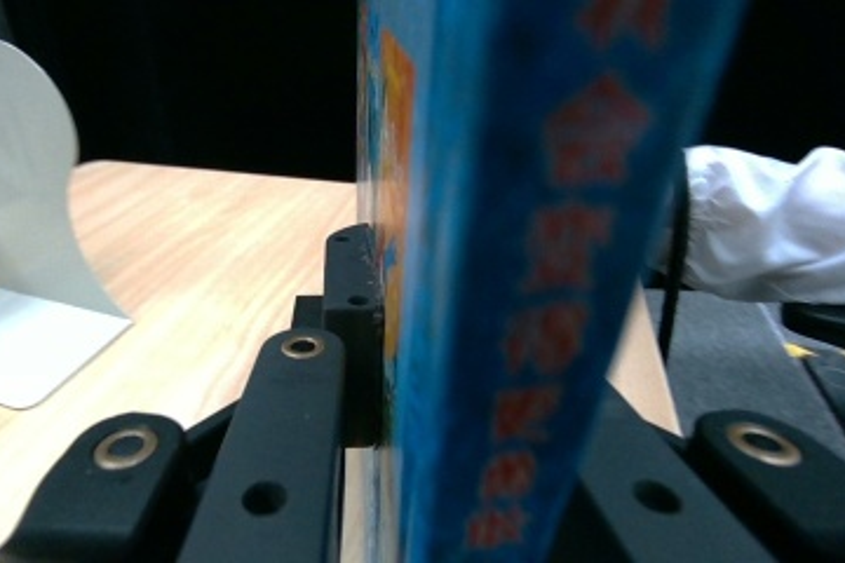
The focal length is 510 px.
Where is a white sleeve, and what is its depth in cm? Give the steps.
Pixel: (773, 205)
Opposite edges: (768, 299), (771, 161)
Size in pixels = sqrt((771 - 768)**2 + (299 - 161)**2) = 138 px
True size ~ 9.6 cm
Distance from the camera = focal length * true size / size in pixels = 510 * 9.6 / 138 = 35.5 cm
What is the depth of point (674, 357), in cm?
119.4
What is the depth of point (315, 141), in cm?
93.4
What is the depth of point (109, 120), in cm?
118.3
